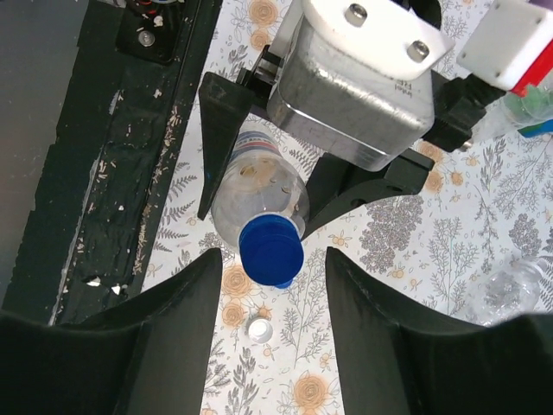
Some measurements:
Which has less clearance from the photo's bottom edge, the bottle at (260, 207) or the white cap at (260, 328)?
the white cap
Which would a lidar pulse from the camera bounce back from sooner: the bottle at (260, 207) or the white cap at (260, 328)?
the bottle
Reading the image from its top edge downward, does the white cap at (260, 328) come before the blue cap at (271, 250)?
no
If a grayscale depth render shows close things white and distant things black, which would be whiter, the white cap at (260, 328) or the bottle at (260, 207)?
the bottle
